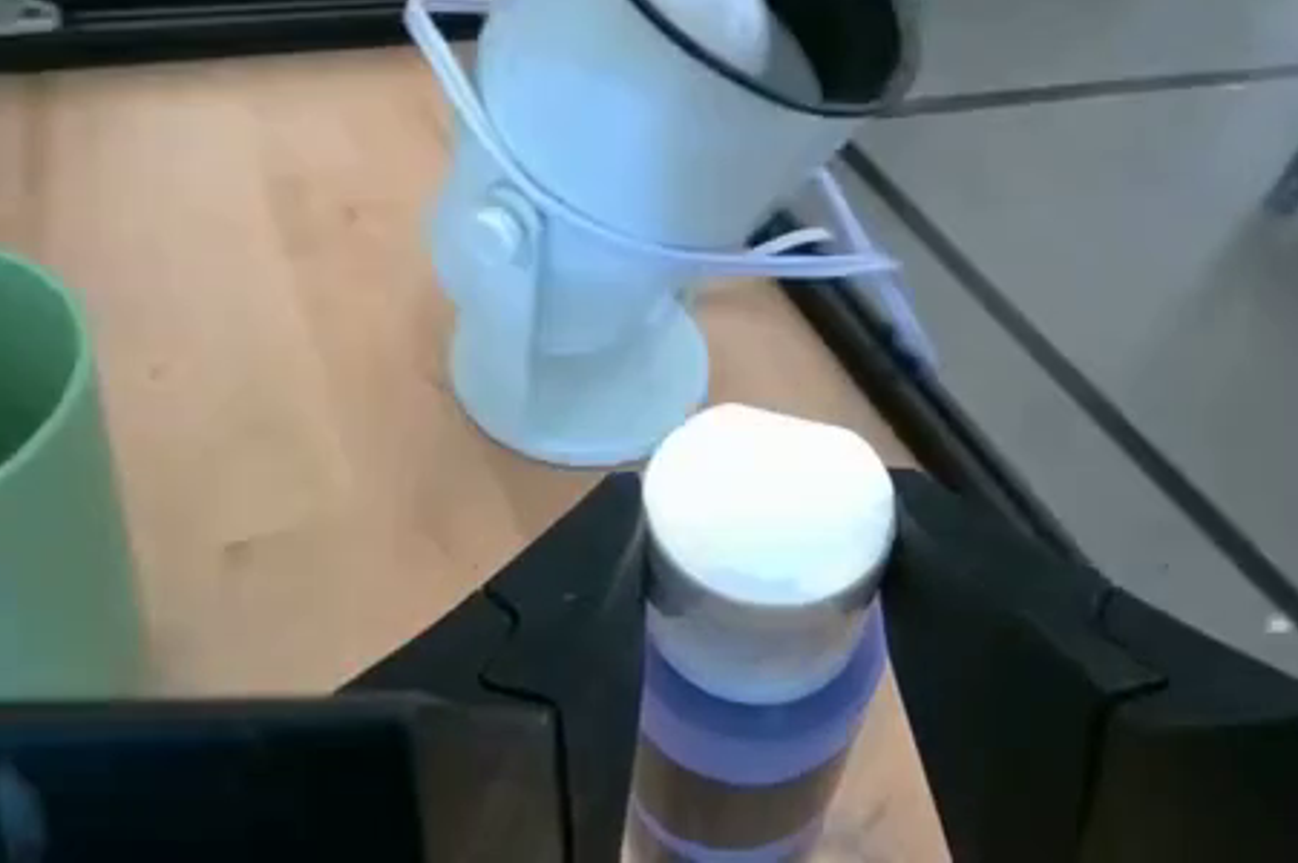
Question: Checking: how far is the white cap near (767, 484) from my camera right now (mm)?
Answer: 99 mm.

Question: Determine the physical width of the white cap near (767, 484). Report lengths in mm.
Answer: 23 mm.

